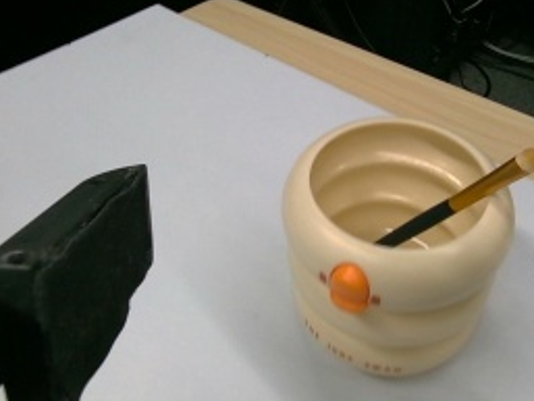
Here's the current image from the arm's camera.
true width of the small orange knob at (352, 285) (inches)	0.6
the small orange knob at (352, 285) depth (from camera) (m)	0.172
